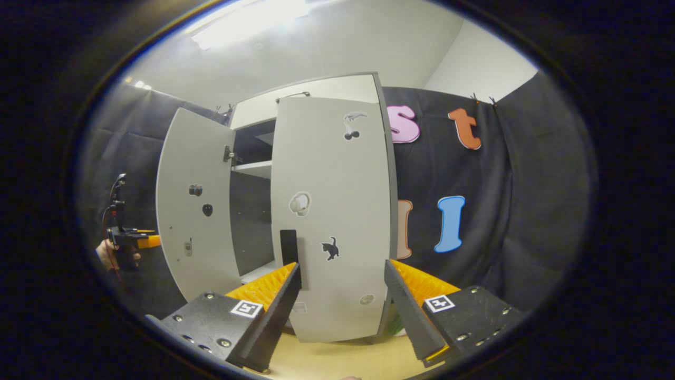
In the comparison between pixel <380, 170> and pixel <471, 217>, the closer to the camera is pixel <380, 170>.
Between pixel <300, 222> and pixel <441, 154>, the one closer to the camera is pixel <300, 222>.
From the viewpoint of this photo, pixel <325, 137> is 37.4 cm away.
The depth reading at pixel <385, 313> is 36.0 cm.
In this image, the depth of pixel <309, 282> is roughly 36.6 cm.
